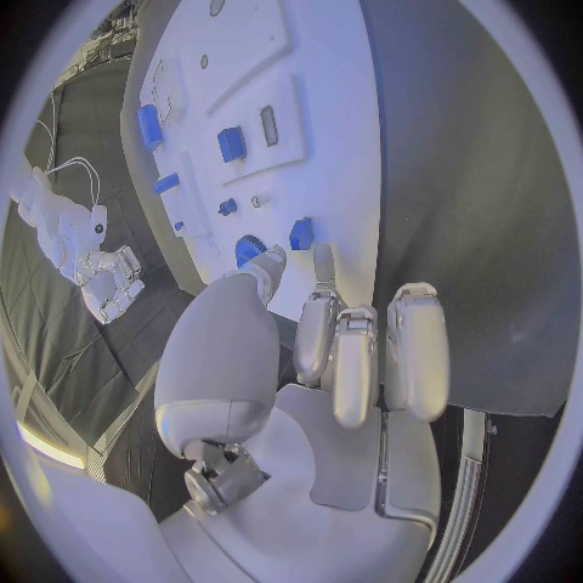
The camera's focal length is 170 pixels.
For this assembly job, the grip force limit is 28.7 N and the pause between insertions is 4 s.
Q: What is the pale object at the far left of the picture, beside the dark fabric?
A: It appears to be a second robotic hand and forearm.
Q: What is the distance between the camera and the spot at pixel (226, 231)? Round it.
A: 0.21 m
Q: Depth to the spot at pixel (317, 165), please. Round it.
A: 0.11 m
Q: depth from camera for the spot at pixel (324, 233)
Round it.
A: 0.13 m
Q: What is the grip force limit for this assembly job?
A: The grip force limit is 28.7 N.
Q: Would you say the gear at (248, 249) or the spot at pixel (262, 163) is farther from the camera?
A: the gear at (248, 249)
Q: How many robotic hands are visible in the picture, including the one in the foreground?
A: Two hands
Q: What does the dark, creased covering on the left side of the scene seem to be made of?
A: It seems to be made of fabric.
